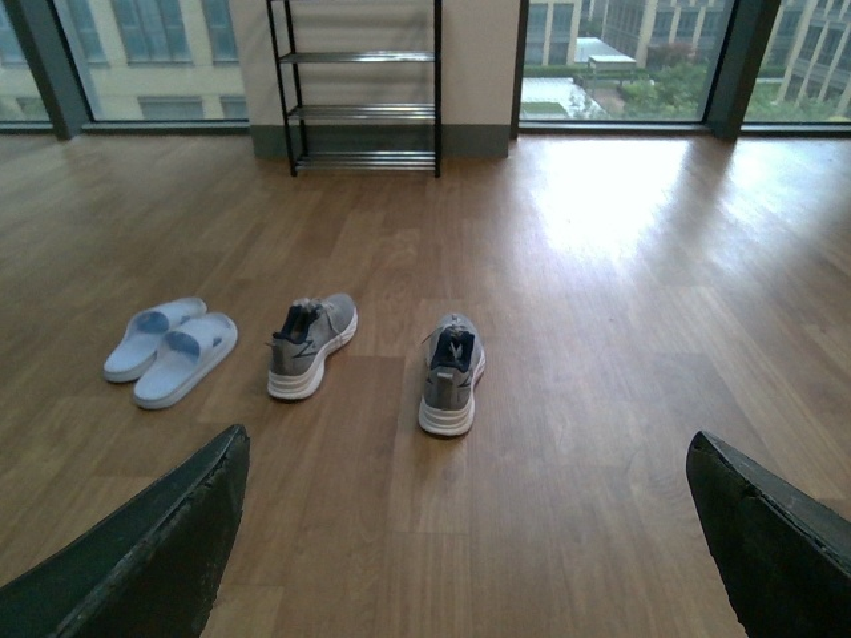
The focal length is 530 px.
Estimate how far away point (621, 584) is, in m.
0.588
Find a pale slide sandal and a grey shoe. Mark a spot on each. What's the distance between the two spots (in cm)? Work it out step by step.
Pale slide sandal: at (193, 348), depth: about 90.4 cm
Grey shoe: at (321, 326), depth: about 88.6 cm
Difference in the image plane: about 22.6 cm
Depth difference = 90.4 - 88.6 = 1.8 cm
Total distance = sqrt(difference in the image plane^2 + depth difference^2) = sqrt(22.6^2 + 1.8^2) = 22.7 cm
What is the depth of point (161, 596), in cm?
7.3
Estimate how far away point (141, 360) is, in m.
0.892
